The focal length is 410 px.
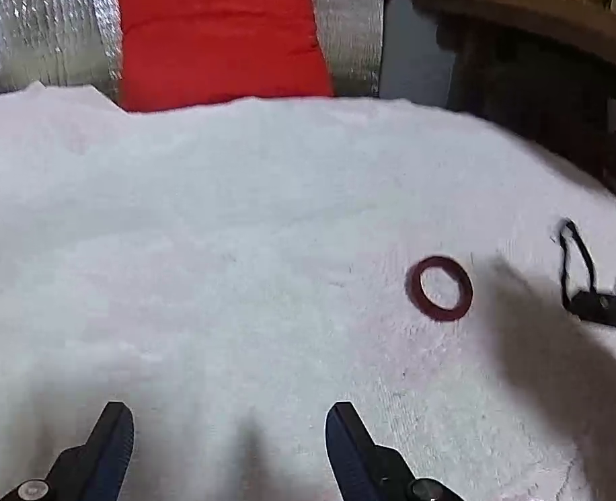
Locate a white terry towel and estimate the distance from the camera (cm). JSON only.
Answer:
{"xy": [200, 261], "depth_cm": 27.4}

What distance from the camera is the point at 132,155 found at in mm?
438

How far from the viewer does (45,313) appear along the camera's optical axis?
22.6 cm

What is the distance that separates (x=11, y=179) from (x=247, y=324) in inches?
15.73

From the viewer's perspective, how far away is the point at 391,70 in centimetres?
100.7

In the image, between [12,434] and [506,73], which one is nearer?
[12,434]

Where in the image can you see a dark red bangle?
(440, 289)

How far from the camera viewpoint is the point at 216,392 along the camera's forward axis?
0.628ft

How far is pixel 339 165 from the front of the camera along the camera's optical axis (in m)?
0.418

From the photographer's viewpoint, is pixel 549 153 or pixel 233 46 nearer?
pixel 549 153

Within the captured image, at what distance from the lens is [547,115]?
84.9cm

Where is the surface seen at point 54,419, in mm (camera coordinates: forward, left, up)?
(168, 127, -84)

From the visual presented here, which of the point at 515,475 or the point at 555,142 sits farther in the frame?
the point at 555,142

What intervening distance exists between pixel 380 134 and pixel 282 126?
0.404 feet

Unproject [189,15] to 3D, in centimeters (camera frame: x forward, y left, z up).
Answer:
(71.0, 20.9, 48.0)

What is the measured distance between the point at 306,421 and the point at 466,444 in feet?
0.267

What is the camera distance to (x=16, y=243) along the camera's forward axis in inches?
11.44

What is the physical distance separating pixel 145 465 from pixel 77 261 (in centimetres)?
17.6

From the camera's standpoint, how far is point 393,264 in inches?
11.19
